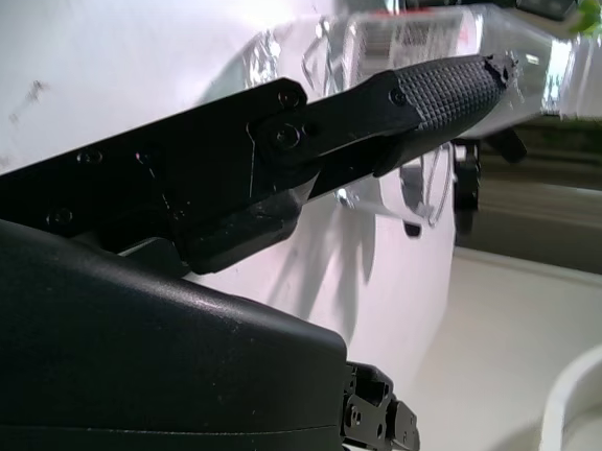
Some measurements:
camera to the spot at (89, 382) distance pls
Around 4.5 centimeters.
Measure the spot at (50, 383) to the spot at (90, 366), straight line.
Around 0.5 centimeters.
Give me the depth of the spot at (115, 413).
Around 4.8 centimeters.
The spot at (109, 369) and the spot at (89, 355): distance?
Around 0.4 centimeters.
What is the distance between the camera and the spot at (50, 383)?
Around 4.2 centimeters.
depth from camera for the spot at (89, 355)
Around 4.5 centimeters.
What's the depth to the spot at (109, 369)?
Around 4.7 centimeters.
